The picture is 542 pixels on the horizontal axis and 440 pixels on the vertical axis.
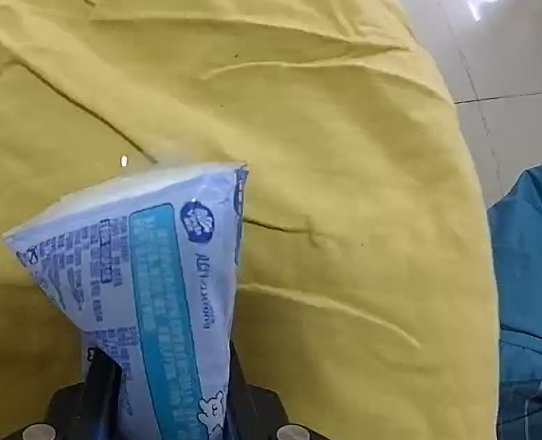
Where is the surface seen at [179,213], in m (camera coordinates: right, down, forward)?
(-0.018, -0.001, 0.086)

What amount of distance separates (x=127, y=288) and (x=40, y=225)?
0.094 ft

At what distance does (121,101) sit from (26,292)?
7.2cm

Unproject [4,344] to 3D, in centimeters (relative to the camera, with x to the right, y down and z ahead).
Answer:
(-8.9, 4.3, 12.4)

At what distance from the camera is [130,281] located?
86 millimetres

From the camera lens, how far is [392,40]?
161mm

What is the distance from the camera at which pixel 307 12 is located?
0.496 feet

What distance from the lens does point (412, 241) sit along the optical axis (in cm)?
14.9

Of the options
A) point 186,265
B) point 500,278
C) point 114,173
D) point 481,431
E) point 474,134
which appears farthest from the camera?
point 474,134

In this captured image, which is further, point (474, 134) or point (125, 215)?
point (474, 134)

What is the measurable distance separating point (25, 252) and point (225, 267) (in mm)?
50

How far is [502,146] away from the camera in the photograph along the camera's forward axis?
3.410 feet

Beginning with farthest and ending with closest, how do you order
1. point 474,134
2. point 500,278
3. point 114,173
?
point 474,134 > point 500,278 > point 114,173

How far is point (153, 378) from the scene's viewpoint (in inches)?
3.42

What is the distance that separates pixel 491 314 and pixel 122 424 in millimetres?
143

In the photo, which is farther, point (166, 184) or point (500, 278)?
point (500, 278)

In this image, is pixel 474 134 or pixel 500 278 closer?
pixel 500 278

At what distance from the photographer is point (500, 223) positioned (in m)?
0.503

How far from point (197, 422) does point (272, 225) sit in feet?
0.224

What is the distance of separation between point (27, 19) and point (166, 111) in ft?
0.216

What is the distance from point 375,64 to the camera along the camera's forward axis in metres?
0.156

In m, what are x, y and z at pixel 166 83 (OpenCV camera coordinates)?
(-0.033, -0.046, 0.138)

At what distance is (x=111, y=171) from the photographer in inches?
5.15
